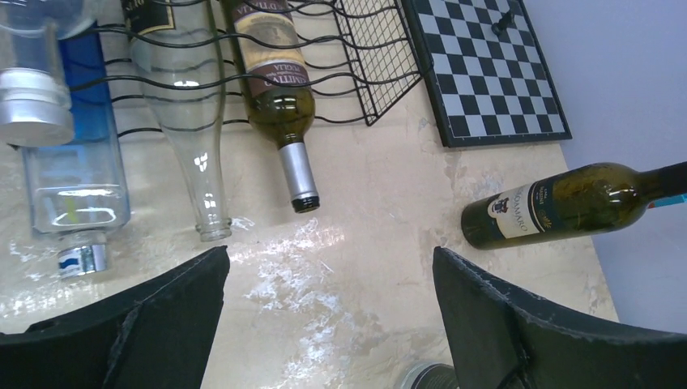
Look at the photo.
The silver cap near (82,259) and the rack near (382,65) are 17.3 in apart.
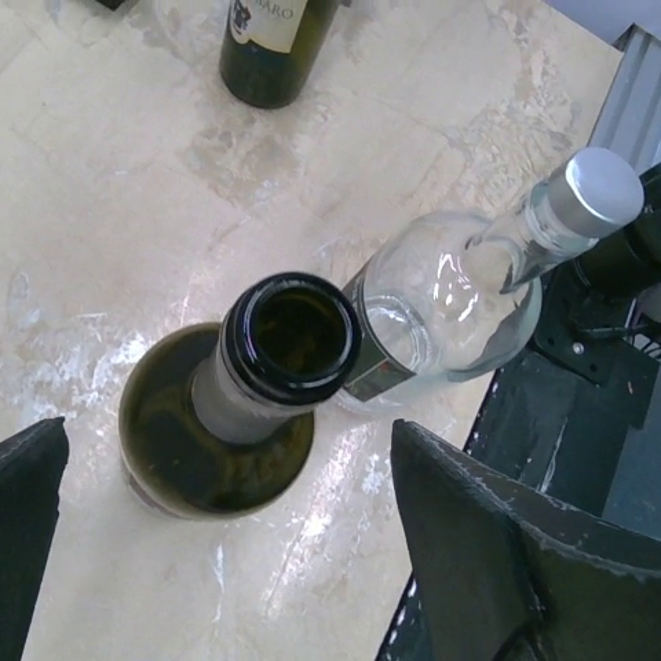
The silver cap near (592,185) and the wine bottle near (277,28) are 10.5 in apart.
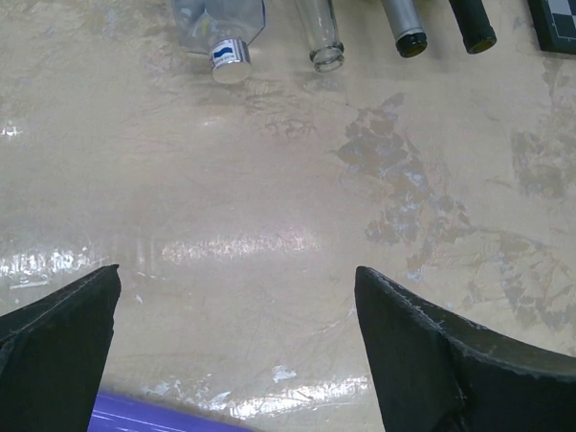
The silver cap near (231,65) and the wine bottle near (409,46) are 7.4 in apart.
